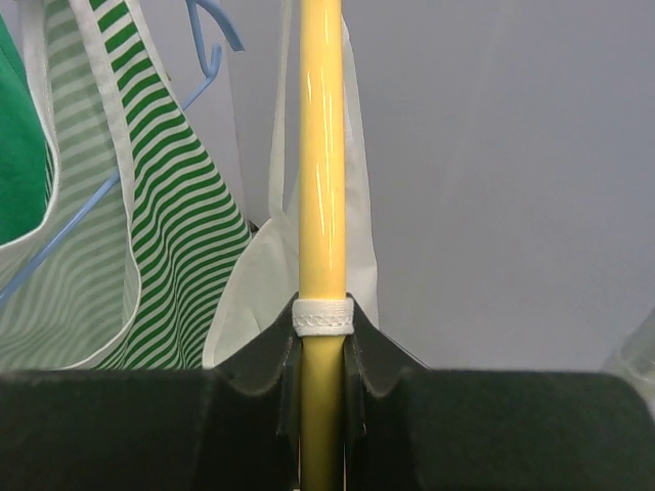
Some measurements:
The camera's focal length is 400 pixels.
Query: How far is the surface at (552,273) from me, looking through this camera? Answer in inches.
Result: around 15.4 in
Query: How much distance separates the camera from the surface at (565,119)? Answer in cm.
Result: around 32.4 cm
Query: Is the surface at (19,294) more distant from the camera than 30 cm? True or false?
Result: false
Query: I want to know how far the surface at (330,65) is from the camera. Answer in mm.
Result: around 101 mm
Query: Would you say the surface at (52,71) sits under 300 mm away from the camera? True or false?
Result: true
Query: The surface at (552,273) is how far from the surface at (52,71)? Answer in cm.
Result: around 42.0 cm
